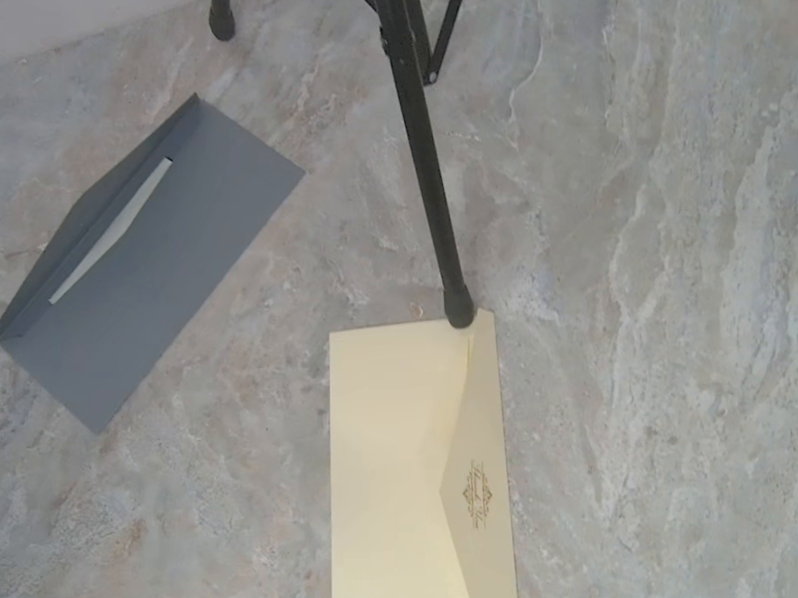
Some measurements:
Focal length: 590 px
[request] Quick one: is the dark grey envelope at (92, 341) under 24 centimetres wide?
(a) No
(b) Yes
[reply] b
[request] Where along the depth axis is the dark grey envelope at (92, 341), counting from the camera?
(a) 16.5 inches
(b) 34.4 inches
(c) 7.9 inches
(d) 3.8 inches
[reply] a
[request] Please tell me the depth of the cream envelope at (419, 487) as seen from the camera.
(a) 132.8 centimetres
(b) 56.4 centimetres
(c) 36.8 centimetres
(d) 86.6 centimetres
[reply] c
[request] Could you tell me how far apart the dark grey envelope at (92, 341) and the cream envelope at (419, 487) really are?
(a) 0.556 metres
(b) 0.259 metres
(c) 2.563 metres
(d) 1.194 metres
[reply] b
